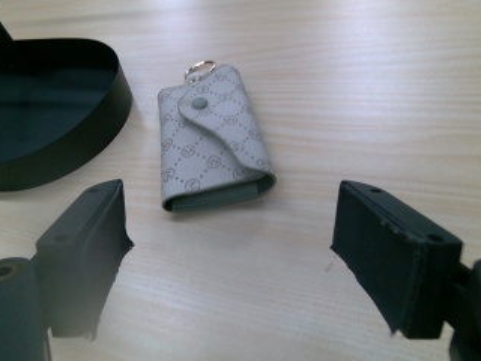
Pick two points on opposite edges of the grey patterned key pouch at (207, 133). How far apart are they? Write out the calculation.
Actual span ~ 6.0 cm
Endpoints: (161, 142), (257, 125)
Span in pixels = sqrt((257 - 161)**2 + (142 - 125)**2) = 97 px
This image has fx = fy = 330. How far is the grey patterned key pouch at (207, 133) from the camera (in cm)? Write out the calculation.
Distance from the camera = focal length * actual span / span in pixels = 330 * 6.0 / 97 = 20.4 cm
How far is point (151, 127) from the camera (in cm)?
24.8
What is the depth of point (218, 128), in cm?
19.1
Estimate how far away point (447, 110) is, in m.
0.20
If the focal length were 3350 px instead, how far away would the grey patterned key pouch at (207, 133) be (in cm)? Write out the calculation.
Distance from the camera = focal length * actual span / span in pixels = 3350 * 6.0 / 97 = 207.2 cm
